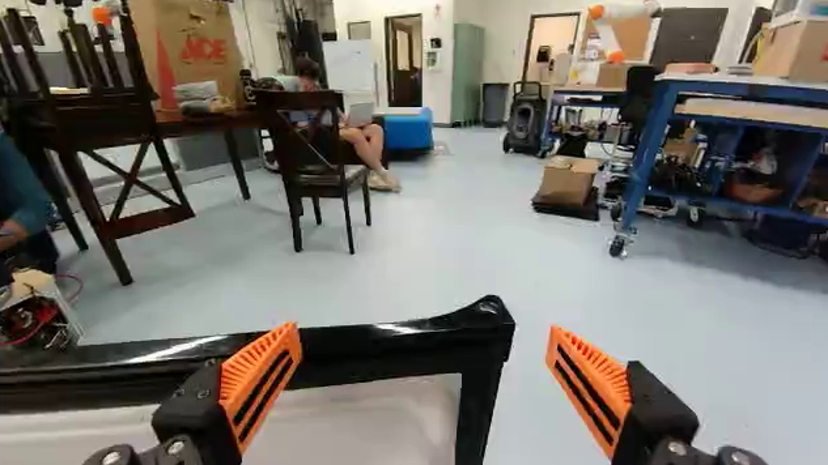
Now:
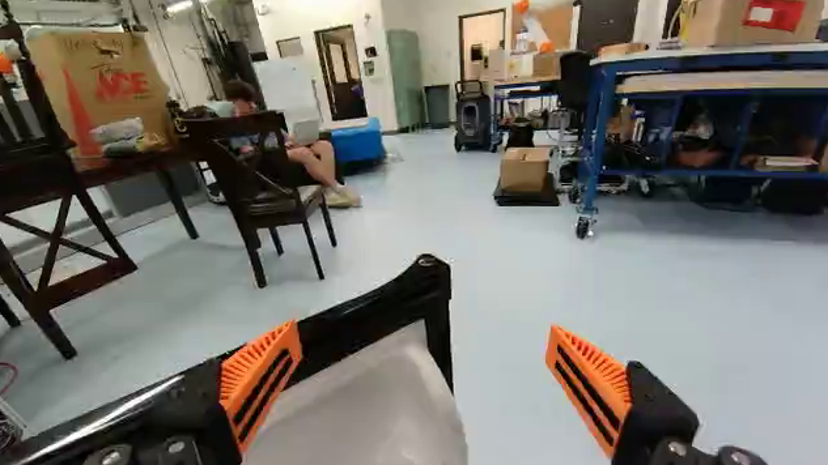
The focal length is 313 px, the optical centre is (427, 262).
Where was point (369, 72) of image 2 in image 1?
[431, 63]
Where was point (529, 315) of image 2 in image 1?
[542, 320]
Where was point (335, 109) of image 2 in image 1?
[392, 95]
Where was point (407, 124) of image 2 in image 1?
[460, 119]
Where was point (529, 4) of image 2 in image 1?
[604, 11]
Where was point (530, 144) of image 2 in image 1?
[581, 154]
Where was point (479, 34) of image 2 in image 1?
[549, 36]
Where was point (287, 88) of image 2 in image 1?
[349, 69]
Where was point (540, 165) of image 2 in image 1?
[586, 177]
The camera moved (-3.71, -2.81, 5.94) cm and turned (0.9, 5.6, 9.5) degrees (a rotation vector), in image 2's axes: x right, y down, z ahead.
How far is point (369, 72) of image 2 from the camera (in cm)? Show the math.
Match in image 1: (431, 63)
Lens distortion: small
Corrected for the turn = (431, 63) rotated by (-0.9, -5.6, -9.5) degrees = (368, 73)
Shift in x = 368 - 369 = -1 px, too small to triangulate
Estimated depth ≈ 602.4 cm
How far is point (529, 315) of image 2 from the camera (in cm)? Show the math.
Match in image 1: (542, 320)
Lens distortion: small
Corrected for the turn = (542, 320) rotated by (-0.9, -5.6, -9.5) degrees = (517, 306)
Shift in x = 517 - 529 = -12 px
Pixels from centre = 517 - 427 = 90 px
Depth = (focal length * move right - pixels from centre * move ahead) / shift = (313 * (-3.71) - 90 * 5.94) / (-12) = (-1161.23 - 534.6) / (-12) = -1695.83 / (-12) = 141.3 cm
